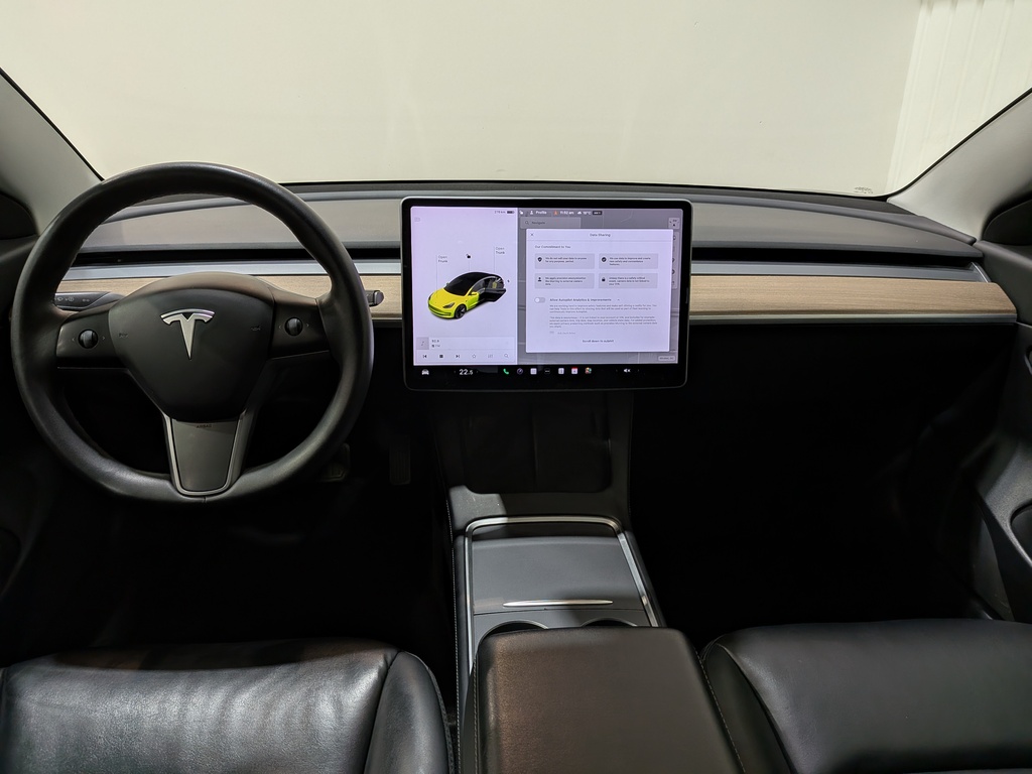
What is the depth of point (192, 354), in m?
0.73
